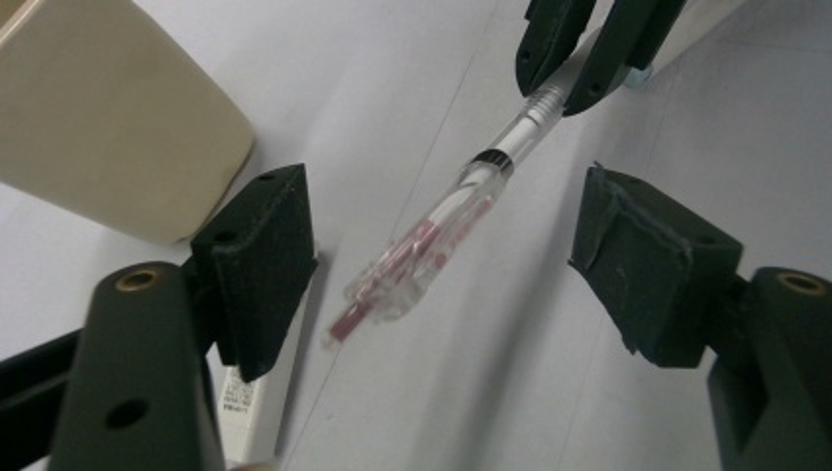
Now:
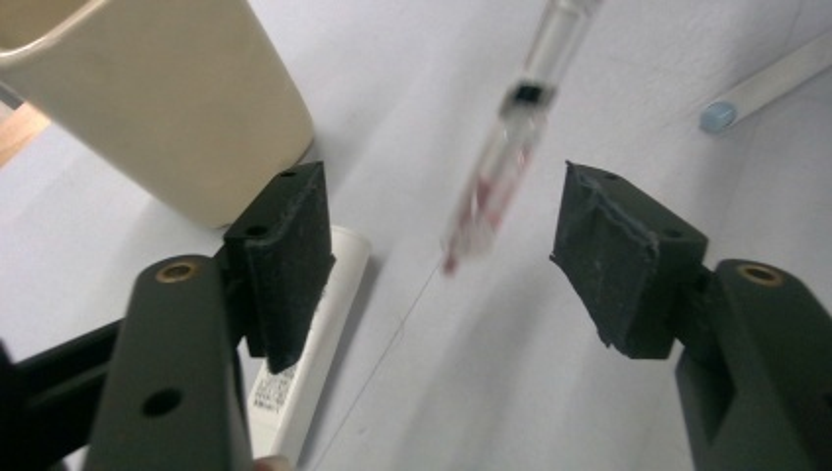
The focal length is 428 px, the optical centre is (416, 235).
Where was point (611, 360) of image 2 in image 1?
[548, 323]
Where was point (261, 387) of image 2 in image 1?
[229, 391]
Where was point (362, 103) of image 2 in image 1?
[298, 97]
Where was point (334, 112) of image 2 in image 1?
[273, 110]
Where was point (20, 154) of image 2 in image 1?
out of view
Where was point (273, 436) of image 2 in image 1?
[244, 435]
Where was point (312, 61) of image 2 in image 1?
[246, 59]
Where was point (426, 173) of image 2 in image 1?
[367, 162]
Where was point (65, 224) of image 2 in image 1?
[29, 256]
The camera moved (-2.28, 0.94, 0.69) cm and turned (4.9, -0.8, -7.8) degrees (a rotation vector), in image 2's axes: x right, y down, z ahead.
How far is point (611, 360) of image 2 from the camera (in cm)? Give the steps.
Match in image 1: (548, 323)
Lens distortion: small
With the camera's turn undone = (548, 323) rotated by (-4.9, 0.8, 7.8) degrees = (542, 380)
Parallax in x = 542 - 611 = -69 px
Pixels from centre = 542 - 416 = 126 px
Depth = (focal length × move right - pixels from centre × move ahead) / parallax = (428 × (-2.28) - 126 × 0.69) / (-69) = (-975.84 - 86.94) / (-69) = -1062.78 / (-69) = 15.4 cm
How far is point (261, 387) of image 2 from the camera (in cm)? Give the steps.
Match in image 1: (229, 391)
Lens distortion: small
With the camera's turn undone = (229, 391) rotated by (-4.9, 0.8, 7.8) degrees = (208, 405)
Parallax in x = 208 - 261 = -53 px
Pixels from centre = 208 - 416 = -208 px
Depth = (focal length × move right - pixels from centre × move ahead) / parallax = (428 × (-2.28) - (-208) × 0.69) / (-53) = (-975.84 - (-143.52)) / (-53) = -832.32 / (-53) = 15.7 cm
